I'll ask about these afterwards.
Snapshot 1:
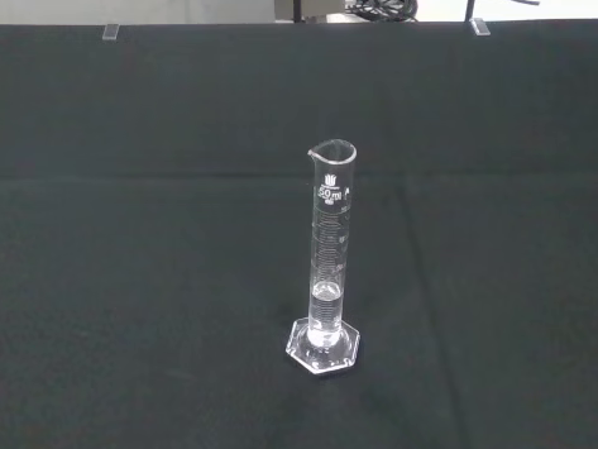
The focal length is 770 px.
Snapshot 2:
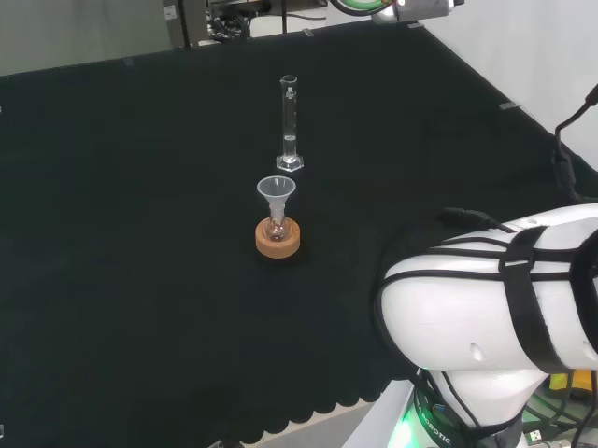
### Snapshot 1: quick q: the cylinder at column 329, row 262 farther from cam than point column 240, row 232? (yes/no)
no

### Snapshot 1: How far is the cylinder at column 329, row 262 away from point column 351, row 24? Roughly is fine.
59 centimeters

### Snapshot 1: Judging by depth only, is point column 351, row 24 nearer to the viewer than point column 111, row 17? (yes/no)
yes

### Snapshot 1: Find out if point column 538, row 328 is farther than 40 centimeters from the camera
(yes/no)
yes

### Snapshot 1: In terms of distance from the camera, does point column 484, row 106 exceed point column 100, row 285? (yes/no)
yes

